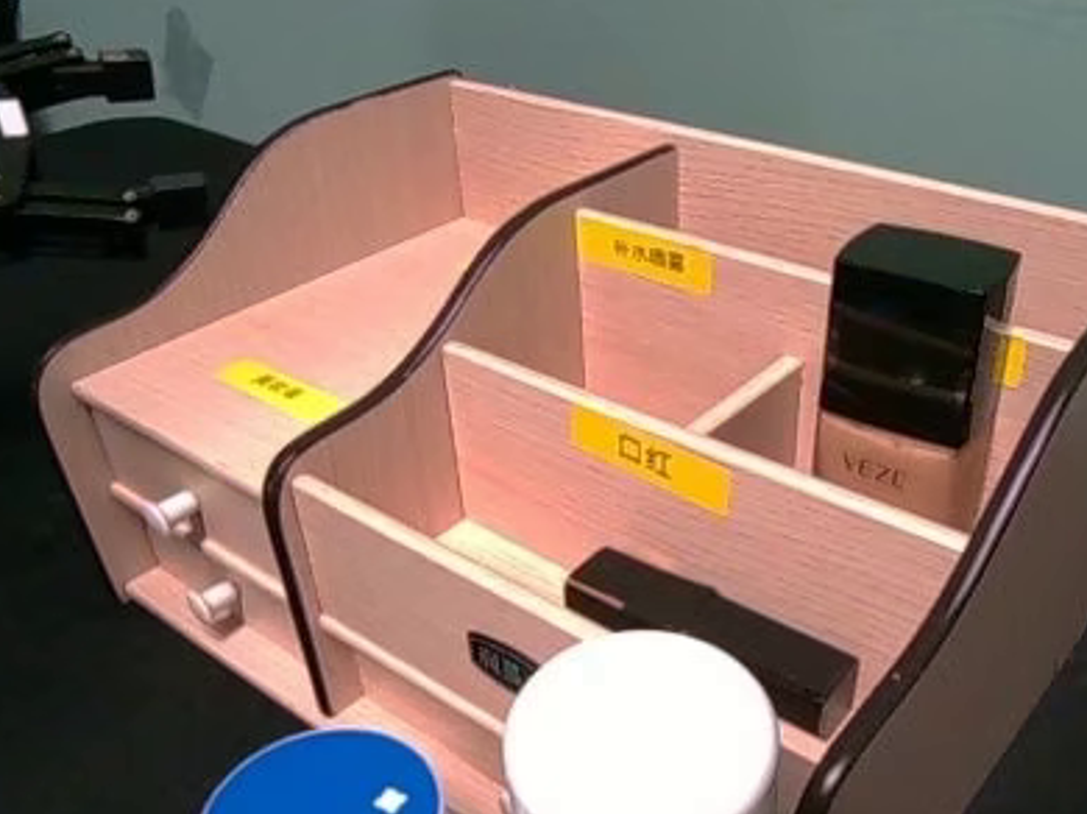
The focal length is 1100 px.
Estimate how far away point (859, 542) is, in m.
0.245
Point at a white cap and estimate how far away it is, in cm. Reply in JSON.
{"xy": [639, 748], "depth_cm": 14.0}
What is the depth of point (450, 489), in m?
0.331
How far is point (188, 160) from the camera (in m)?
0.768
